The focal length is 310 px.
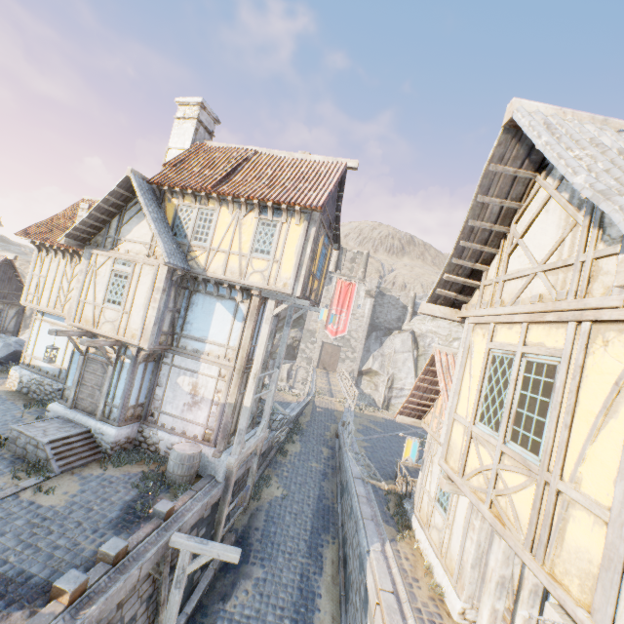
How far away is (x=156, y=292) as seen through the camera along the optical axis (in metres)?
11.0

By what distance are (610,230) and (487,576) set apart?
6160 millimetres

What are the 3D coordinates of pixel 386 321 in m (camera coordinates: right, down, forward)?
(11.63, 1.44, 48.66)

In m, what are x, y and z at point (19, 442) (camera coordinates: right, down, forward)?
(-9.22, 4.11, 9.85)

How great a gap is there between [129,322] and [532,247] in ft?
39.1

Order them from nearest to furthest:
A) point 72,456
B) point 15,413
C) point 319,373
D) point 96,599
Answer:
point 96,599, point 72,456, point 15,413, point 319,373

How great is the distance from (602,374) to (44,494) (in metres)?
12.3

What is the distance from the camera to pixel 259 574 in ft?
36.1

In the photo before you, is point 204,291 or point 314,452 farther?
point 314,452

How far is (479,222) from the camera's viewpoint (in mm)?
5578

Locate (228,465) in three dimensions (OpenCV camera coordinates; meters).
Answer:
(-2.86, 5.27, 10.71)

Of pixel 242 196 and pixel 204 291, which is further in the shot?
pixel 204 291

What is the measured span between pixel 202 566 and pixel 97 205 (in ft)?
42.5

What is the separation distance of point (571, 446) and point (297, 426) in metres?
19.4

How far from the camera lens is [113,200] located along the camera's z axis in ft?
37.9

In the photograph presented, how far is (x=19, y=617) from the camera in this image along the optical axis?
214 inches

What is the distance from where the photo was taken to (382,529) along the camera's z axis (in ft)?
33.8

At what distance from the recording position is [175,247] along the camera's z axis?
11.2 m

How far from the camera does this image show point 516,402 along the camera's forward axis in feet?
14.6

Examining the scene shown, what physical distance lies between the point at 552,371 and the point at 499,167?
3.32 metres

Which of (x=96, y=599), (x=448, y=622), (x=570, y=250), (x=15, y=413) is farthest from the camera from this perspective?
(x=15, y=413)

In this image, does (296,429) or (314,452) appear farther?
(296,429)

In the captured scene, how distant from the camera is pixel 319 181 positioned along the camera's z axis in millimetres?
11664
